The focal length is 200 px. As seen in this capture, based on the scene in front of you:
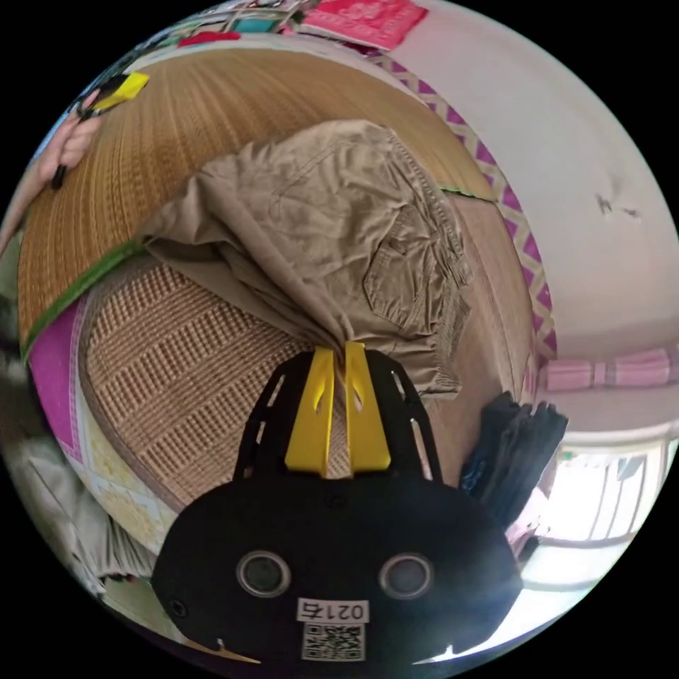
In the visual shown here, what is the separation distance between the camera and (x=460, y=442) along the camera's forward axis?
0.56 m

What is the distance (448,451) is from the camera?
523mm

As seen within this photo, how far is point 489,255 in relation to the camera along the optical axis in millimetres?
862

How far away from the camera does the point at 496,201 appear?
48.98 inches

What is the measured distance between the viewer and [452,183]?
0.72 meters

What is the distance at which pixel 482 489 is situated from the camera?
467 mm

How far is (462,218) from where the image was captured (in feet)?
2.34

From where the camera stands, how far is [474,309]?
67.3cm

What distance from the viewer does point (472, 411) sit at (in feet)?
2.03
